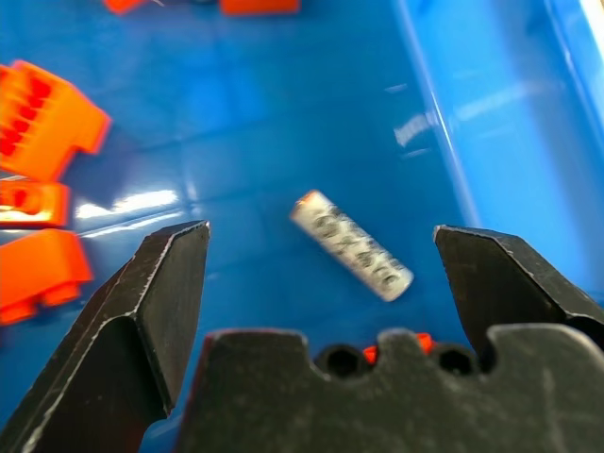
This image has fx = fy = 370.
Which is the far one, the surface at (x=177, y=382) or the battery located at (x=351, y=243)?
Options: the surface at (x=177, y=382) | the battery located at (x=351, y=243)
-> the battery located at (x=351, y=243)
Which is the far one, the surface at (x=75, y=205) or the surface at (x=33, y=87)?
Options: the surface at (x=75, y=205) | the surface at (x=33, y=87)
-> the surface at (x=75, y=205)
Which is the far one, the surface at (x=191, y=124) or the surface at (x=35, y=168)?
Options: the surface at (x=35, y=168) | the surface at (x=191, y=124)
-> the surface at (x=191, y=124)
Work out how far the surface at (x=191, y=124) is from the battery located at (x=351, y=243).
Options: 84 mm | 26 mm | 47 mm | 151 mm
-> 84 mm
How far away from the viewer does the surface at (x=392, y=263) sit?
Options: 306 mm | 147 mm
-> 147 mm
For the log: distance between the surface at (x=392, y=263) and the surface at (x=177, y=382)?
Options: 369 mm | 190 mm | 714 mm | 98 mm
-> 98 mm
